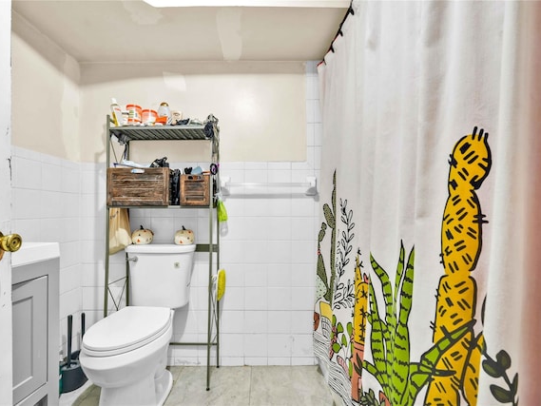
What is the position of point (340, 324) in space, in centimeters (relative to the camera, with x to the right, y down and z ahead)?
(33, 58, 135)

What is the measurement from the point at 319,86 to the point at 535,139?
5.36ft

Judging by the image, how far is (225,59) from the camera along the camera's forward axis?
1.92 metres

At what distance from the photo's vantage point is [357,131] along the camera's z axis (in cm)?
118

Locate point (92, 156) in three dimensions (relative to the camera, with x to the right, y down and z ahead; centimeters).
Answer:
(-125, -33, 193)

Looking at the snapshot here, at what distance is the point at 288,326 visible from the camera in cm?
195

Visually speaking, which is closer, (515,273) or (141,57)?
(515,273)

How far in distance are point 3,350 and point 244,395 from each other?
1397mm

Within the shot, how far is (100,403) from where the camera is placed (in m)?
1.39

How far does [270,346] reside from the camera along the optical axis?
1.94 metres

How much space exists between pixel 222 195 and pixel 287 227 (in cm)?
50

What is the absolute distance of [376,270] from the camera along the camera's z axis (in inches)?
34.6

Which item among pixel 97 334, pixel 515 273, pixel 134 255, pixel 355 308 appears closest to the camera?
pixel 515 273

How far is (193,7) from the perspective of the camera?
1.43 meters

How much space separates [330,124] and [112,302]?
1.85 meters

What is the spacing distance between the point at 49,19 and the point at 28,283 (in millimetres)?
1536

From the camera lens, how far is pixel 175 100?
194cm

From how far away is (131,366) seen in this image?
1.27 meters

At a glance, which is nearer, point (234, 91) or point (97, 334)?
point (97, 334)

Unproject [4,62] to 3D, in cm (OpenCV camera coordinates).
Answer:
(-54, -29, 55)

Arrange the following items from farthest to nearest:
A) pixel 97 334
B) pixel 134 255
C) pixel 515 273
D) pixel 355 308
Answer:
pixel 134 255
pixel 97 334
pixel 355 308
pixel 515 273

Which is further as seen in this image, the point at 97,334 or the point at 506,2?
the point at 97,334

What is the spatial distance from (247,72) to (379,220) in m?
1.52
